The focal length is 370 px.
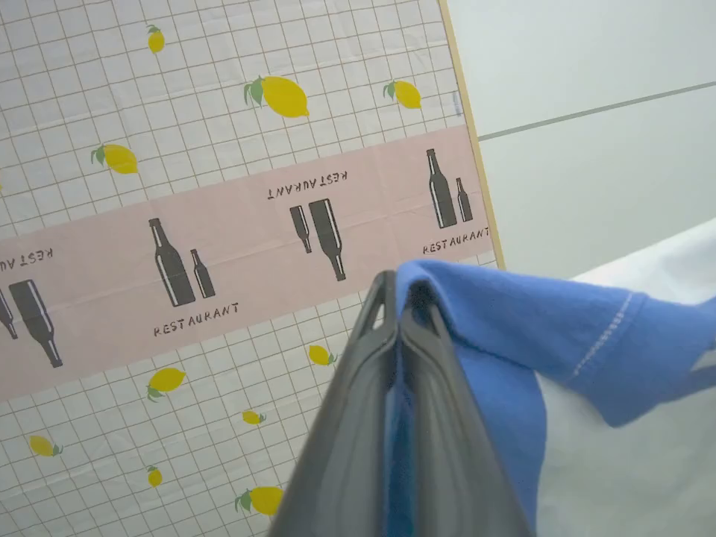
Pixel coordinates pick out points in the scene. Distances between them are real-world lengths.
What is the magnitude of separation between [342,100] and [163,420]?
2.515 feet

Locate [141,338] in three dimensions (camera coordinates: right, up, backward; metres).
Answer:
(-0.433, -0.139, -0.760)

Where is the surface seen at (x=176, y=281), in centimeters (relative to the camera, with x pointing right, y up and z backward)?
(-36.2, -2.5, -75.4)

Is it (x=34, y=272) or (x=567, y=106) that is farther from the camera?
(x=567, y=106)

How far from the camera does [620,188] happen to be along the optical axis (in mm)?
1081

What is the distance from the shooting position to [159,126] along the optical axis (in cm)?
70.7

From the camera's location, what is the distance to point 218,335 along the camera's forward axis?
2.571ft

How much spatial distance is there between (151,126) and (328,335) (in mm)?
543

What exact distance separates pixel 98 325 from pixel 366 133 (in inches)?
26.01

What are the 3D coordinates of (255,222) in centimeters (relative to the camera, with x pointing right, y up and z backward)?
(-20.9, 9.5, -76.0)

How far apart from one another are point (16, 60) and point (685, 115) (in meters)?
1.76

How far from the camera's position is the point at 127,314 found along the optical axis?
2.457 feet

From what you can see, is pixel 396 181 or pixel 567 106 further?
pixel 567 106

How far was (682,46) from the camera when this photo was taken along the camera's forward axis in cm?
104.8

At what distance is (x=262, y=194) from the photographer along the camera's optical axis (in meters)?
0.75

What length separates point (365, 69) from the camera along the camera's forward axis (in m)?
0.75

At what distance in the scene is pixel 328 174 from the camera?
0.77 m

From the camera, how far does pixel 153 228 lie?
28.79 inches

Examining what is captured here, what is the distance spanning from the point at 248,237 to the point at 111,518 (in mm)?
676

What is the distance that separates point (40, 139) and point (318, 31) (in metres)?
0.56

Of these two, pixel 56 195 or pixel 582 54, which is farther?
pixel 582 54
